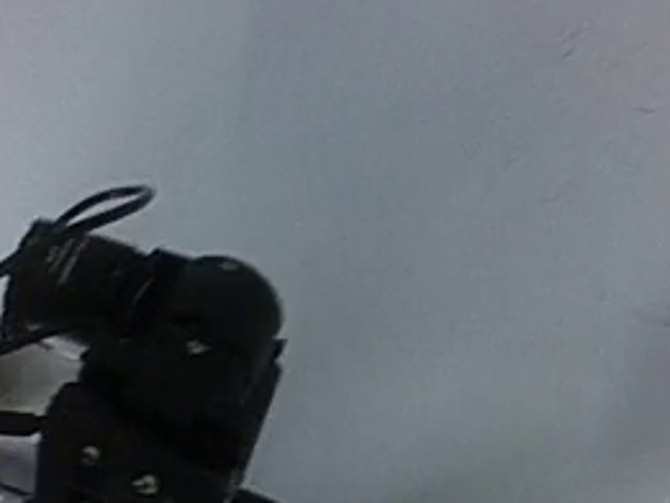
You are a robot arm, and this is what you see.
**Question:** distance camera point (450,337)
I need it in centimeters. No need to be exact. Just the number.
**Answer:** 73

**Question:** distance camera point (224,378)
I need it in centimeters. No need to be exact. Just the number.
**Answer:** 34

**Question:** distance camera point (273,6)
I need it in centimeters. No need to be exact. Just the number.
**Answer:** 65

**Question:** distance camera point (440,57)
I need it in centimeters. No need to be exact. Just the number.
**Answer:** 63

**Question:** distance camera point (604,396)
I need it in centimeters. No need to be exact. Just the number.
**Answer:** 71

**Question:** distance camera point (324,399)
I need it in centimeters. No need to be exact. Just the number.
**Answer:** 79

